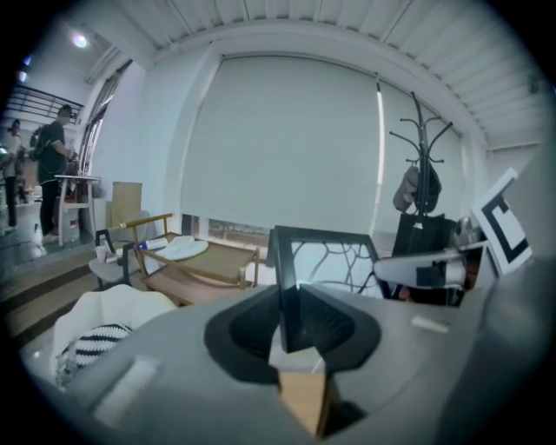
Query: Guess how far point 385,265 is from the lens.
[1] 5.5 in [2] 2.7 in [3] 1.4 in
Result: 1
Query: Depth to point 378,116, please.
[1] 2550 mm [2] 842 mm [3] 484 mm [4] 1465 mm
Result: 2
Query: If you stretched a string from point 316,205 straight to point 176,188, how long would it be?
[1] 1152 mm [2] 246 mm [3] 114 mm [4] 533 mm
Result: 1
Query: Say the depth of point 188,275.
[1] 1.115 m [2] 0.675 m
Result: 2
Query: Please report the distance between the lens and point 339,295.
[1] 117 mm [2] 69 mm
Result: 2
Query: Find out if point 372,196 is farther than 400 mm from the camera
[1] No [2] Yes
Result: 2
